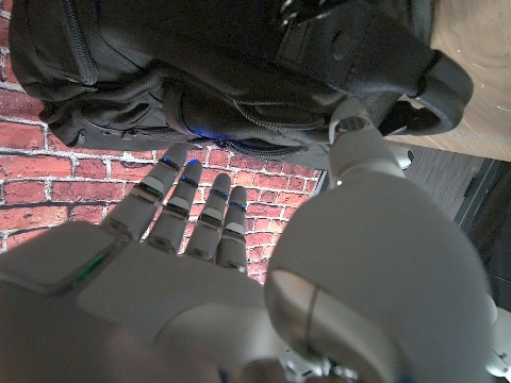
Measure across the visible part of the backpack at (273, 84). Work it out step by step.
Physical size ~ 41.8 cm
Endpoints: (21, 84), (472, 84)
Apparent size = 472 - 21 = 451 px
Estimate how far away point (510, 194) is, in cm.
138.7
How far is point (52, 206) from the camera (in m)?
0.675
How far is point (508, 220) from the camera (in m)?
1.320
